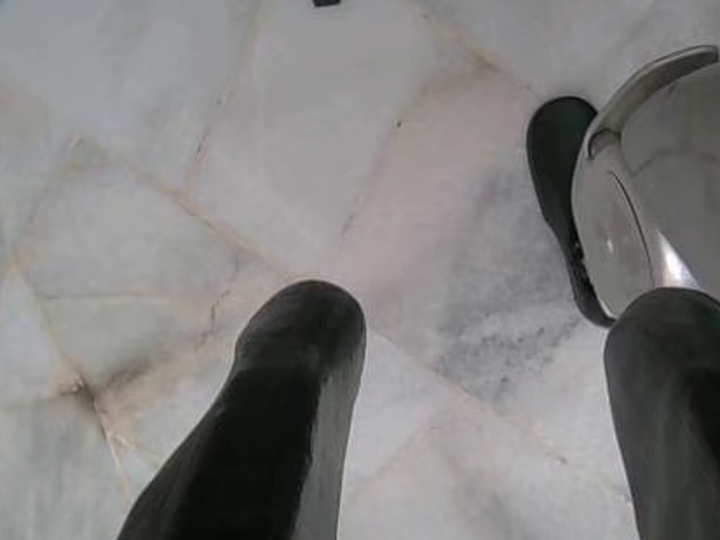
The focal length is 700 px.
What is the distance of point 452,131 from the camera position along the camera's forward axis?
57.0cm

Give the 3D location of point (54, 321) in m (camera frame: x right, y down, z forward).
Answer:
(-0.278, 0.048, 0.672)

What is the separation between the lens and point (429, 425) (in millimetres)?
623

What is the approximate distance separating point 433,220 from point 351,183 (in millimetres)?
75

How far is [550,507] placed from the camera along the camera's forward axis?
0.614 meters

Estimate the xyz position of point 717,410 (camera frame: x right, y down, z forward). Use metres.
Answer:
(0.036, 0.014, 0.068)

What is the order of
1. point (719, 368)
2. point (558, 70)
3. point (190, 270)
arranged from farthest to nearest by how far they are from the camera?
point (190, 270) → point (558, 70) → point (719, 368)

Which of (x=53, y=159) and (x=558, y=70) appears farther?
(x=53, y=159)

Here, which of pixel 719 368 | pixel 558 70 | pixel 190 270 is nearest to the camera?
pixel 719 368

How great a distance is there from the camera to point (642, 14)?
52.6cm

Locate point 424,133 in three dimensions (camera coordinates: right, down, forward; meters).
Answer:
(0.053, -0.111, 0.574)

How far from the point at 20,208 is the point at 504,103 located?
434 mm

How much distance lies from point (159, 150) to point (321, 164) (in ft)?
0.462

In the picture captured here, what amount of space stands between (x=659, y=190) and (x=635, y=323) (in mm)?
109

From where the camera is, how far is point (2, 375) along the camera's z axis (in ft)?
2.276

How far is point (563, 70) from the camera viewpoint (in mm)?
544

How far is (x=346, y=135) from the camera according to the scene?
23.11 inches

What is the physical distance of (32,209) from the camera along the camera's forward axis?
2.147 ft

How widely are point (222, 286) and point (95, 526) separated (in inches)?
11.30

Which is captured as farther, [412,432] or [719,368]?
[412,432]

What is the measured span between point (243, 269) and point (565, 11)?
0.339 metres

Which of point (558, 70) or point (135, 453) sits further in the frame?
point (135, 453)

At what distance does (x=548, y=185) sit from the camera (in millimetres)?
552
